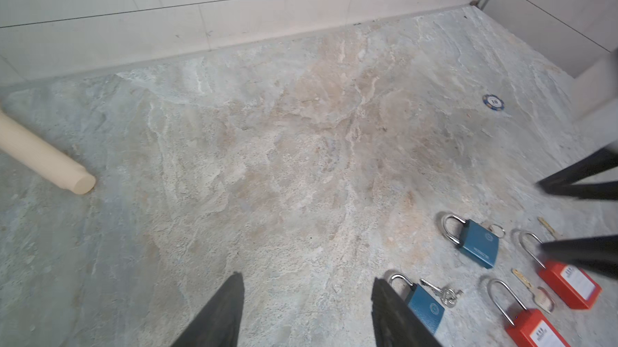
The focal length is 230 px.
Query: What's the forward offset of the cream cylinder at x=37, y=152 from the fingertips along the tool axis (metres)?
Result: 0.205 m.
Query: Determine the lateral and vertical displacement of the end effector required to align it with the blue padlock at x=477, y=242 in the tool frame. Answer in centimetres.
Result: Right 22.3 cm / down 14.1 cm.
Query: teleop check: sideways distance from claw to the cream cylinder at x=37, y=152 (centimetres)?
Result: Left 33.5 cm.
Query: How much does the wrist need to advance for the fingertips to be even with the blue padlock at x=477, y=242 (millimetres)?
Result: 152 mm.
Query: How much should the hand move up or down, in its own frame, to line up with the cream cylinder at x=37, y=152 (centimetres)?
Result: Down 4.1 cm.
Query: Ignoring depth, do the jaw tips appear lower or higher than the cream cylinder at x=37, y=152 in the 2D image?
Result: Lower.
